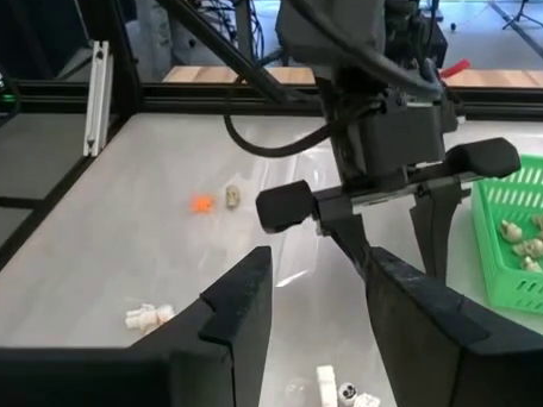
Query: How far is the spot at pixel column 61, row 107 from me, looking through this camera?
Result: It's roughly 597 millimeters from the lens.
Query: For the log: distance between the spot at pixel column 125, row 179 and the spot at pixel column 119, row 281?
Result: Somewhere around 154 millimeters.
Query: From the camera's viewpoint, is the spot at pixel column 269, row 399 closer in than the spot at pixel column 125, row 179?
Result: Yep.
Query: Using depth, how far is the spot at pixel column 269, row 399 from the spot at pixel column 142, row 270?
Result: It comes to 160 millimeters.
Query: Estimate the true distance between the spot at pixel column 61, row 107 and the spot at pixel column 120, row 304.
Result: About 408 millimeters.
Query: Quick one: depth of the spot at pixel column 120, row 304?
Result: Depth: 318 millimeters.
